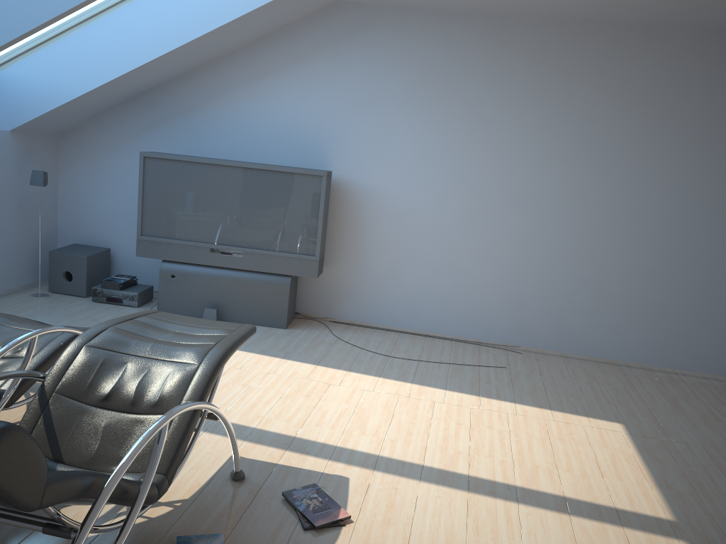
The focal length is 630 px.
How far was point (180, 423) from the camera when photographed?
253 centimetres

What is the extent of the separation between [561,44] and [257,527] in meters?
4.53

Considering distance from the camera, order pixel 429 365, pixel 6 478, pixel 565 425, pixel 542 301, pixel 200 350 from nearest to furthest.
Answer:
pixel 6 478
pixel 200 350
pixel 565 425
pixel 429 365
pixel 542 301

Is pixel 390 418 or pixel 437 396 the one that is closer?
pixel 390 418

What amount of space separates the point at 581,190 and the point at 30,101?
4.90m

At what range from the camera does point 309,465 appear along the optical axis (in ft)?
10.9

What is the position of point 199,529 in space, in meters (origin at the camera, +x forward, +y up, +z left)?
(2.69, -1.10, 0.70)

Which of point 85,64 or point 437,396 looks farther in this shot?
point 85,64

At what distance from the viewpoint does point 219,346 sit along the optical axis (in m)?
2.88

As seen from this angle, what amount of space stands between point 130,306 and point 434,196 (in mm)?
3024

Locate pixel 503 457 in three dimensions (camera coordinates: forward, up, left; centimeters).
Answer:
(366, -108, -81)

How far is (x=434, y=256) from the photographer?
5.82m

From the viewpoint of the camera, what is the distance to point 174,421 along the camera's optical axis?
2544 mm

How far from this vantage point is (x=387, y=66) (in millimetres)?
5611

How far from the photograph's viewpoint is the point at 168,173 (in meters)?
5.60

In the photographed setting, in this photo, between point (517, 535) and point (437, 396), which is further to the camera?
point (437, 396)

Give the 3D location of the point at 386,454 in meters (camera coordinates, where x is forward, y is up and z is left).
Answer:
(3.54, -1.03, -0.13)

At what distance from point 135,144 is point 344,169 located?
211 cm

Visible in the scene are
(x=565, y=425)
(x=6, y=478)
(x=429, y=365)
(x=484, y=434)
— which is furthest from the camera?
(x=429, y=365)

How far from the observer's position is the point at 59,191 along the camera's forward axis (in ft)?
21.0

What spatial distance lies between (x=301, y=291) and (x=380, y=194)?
1.22 m

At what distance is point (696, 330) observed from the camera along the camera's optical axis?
5.52 meters

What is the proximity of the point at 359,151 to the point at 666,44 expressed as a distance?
2715mm
